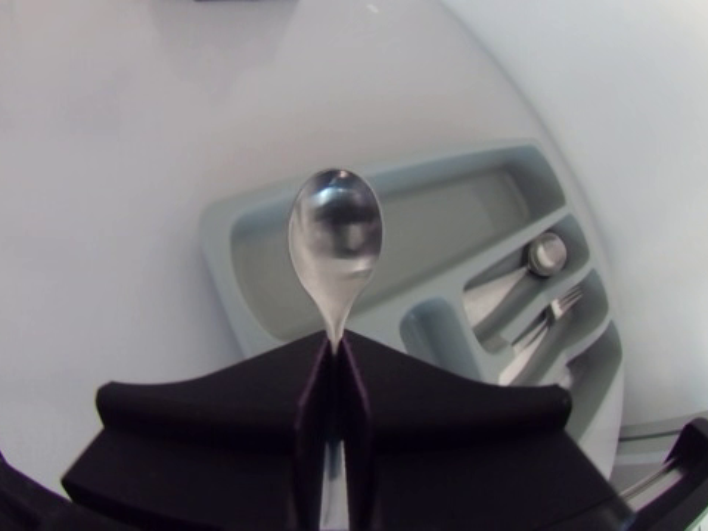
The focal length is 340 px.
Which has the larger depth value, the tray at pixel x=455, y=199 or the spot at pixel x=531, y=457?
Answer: the tray at pixel x=455, y=199
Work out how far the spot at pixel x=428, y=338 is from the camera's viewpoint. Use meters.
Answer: 0.214 meters
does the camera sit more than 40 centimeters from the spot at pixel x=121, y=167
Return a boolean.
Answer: false
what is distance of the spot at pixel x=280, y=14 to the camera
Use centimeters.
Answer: 28.5 centimeters
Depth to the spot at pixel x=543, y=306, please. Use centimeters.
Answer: 28.1 centimeters
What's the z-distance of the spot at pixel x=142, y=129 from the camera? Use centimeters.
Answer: 18.3 centimeters
